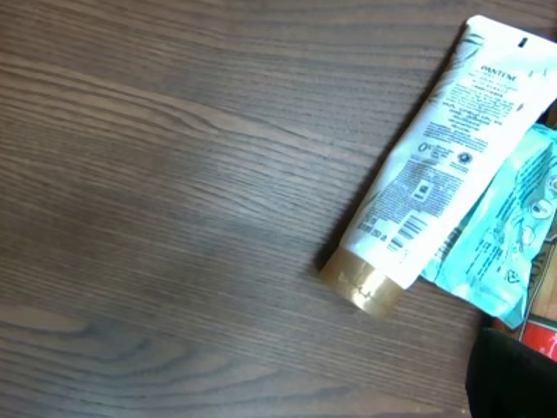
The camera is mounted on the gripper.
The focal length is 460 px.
the spot at 463,103 depth from viewpoint ... 305 millimeters
viewer distance to the spot at 28,182 ... 287 millimeters
distance between the spot at 438,248 and the spot at 426,359 ... 95 millimeters
the spot at 113,393 z-depth ... 301 millimeters
